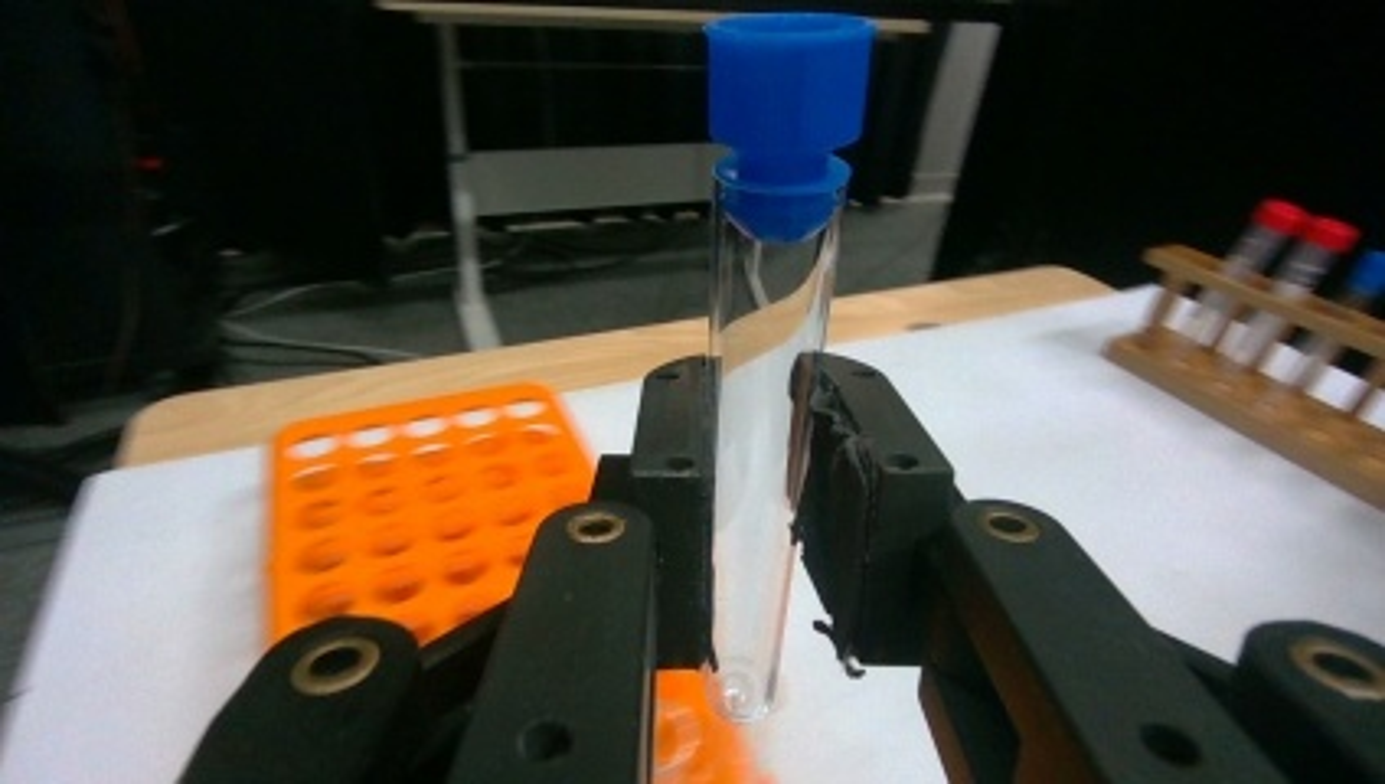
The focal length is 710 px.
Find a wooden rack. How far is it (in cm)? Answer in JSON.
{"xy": [1314, 432], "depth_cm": 43.7}
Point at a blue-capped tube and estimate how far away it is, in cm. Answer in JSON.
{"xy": [785, 57], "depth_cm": 5.5}
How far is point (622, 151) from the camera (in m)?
1.743
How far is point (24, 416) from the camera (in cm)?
115.3
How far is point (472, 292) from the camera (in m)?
1.727
